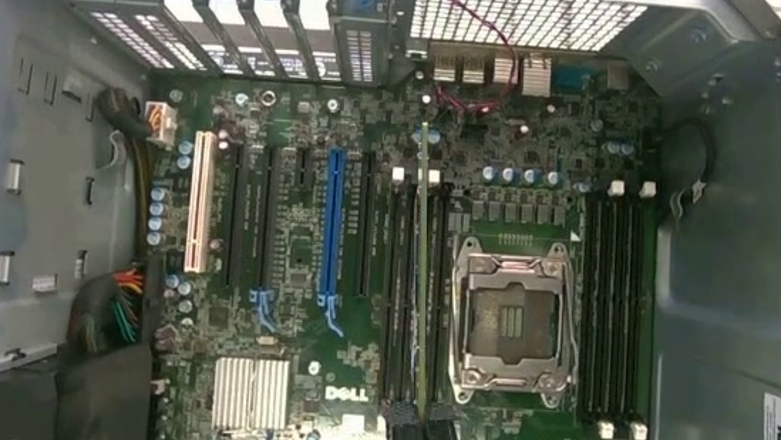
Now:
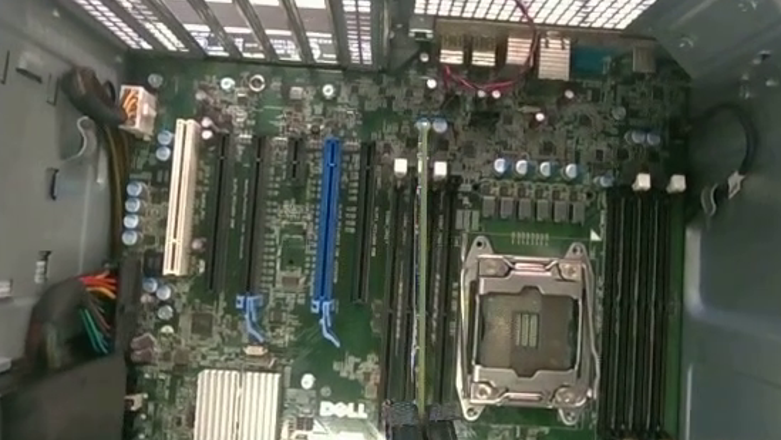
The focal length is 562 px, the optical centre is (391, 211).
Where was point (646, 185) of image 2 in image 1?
[620, 191]
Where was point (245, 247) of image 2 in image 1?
[258, 246]
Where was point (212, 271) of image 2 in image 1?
[228, 268]
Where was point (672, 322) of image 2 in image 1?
[644, 315]
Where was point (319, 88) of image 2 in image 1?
[324, 103]
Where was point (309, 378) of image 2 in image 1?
[315, 365]
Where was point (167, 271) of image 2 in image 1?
[187, 268]
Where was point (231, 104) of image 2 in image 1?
[244, 117]
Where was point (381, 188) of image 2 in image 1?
[381, 194]
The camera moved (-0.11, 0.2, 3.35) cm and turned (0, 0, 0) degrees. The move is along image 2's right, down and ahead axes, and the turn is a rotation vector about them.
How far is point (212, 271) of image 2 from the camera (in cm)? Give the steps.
Match in image 1: (228, 268)
Lens distortion: small
Without the rotation = (228, 268) rotated by (0, 0, 0) degrees = (228, 268)
Shift in x = 228 - 212 = 16 px
Pixels from centre = 228 - 391 = -163 px
Depth = (focal length * move right - pixels from centre * move ahead) / shift = (562 * (-0.11) - (-163) * 3.35) / 16 = (-61.82 - (-546.05)) / 16 = 484.23 / 16 = 30.3 cm
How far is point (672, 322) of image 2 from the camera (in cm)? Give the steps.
Match in image 1: (644, 315)
Lens distortion: small
Without the rotation = (644, 315) rotated by (0, 0, 0) degrees = (644, 315)
Shift in x = 644 - 672 = -28 px
Pixels from centre = 644 - 391 = 253 px
Depth = (focal length * move right - pixels from centre * move ahead) / shift = (562 * (-0.11) - 253 * 3.35) / (-28) = (-61.82 - 847.55) / (-28) = -909.37 / (-28) = 32.5 cm
